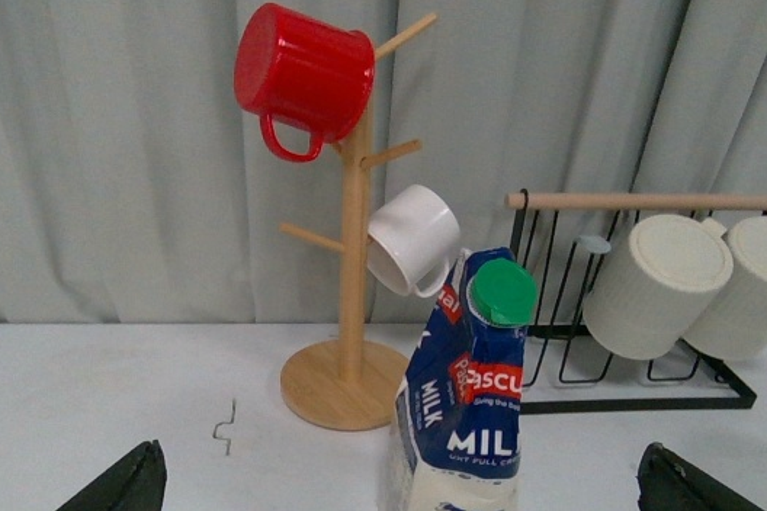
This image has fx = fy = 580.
Is the statement 'the cup is to the right of the gripper, as the camera sees it' true or false?
true
If this photo were flipped upside down, would the cup appear below the wooden mug tree?
yes
Are both of these false from the camera's view: 'the cup is right of the gripper' and 'the gripper is left of the cup'?
no
